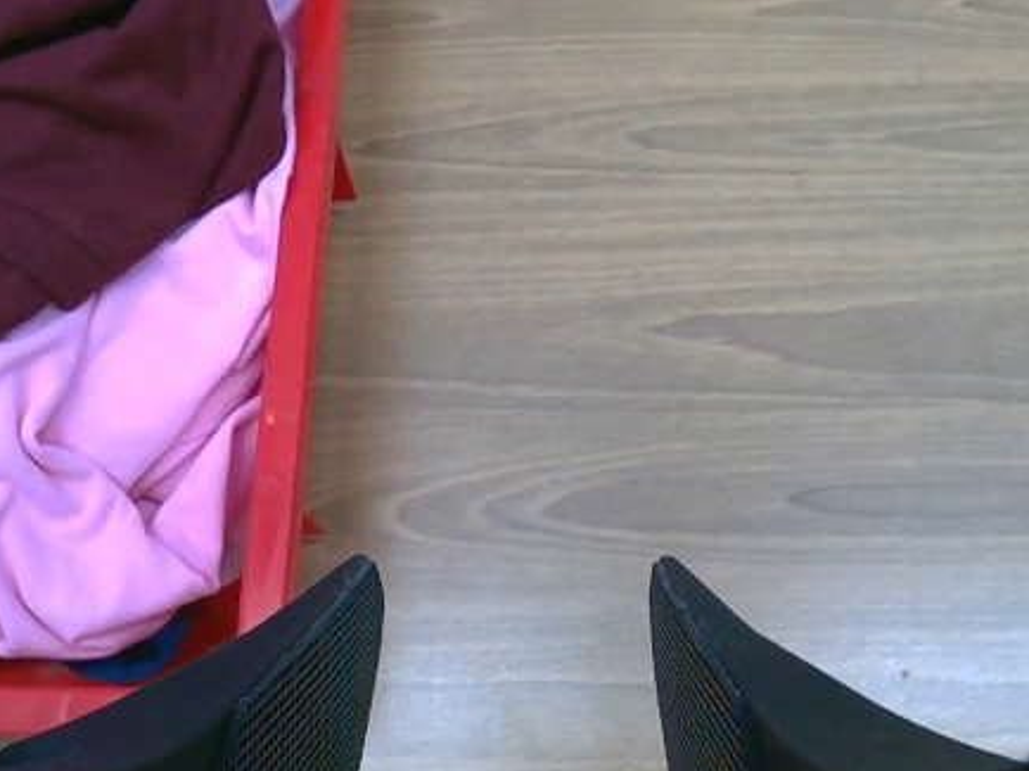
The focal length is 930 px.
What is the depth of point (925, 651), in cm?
34.3
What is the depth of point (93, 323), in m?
0.299
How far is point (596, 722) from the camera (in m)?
0.336
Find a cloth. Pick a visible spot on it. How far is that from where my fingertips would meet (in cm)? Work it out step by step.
Where the fingertips would meet: at (509, 581), depth ≈ 14.9 cm
Cloth: at (50, 482), depth ≈ 28.7 cm
Ahead = object depth - fingertip depth = 28.7 - 14.9 = 13.8 cm
Right of the fingertips ≈ -14.9 cm
Down from the fingertips ≈ -1.3 cm
Total distance = sqrt(ahead^2 + right^2 + down^2) = sqrt(13.8^2 + (-14.9)^2 + (-1.3)^2) = 20.4 cm
